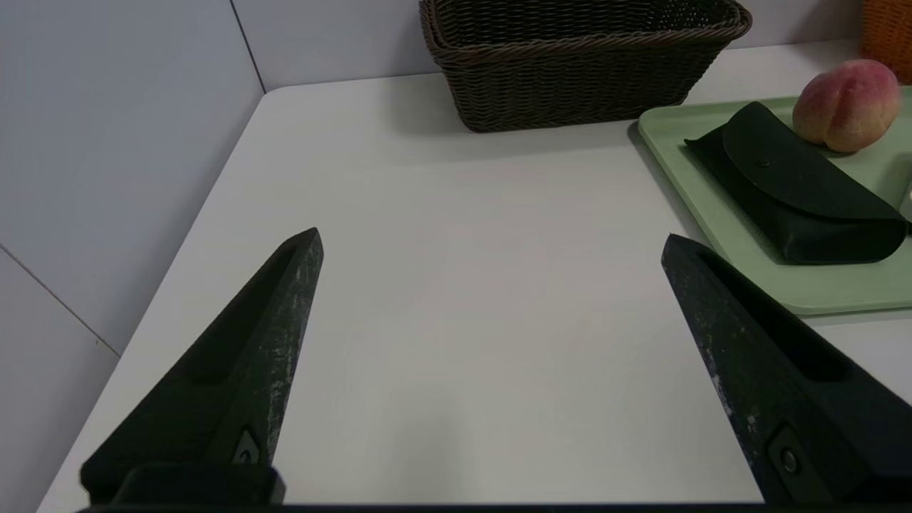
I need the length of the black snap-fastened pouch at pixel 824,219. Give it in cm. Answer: 16.1
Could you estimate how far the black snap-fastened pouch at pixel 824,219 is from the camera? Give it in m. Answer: 0.315
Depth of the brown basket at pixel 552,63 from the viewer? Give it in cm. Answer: 40.5
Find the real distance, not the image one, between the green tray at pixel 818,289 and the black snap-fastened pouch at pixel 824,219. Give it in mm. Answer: 49
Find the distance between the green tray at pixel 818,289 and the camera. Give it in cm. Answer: 30.9
